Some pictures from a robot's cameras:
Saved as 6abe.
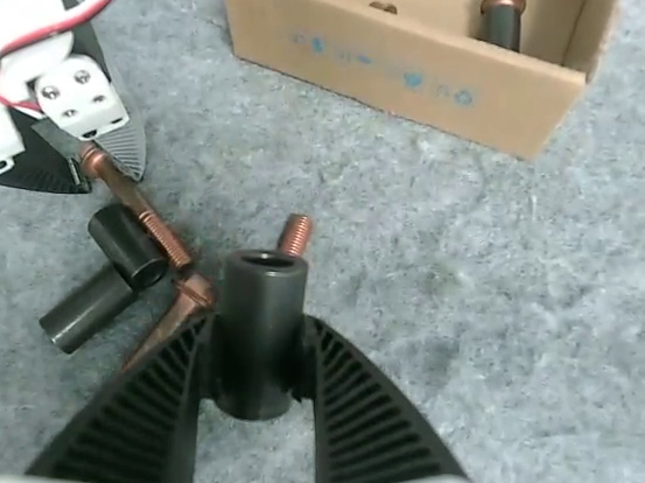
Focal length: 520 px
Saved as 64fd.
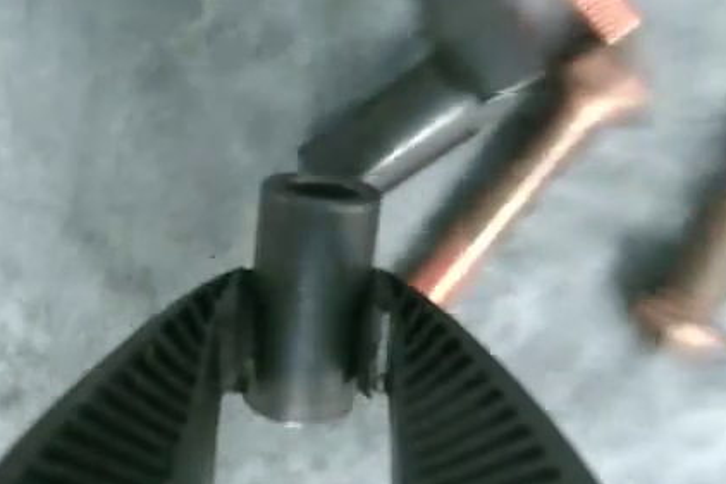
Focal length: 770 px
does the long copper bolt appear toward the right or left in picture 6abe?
left
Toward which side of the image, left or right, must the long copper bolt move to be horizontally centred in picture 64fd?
left
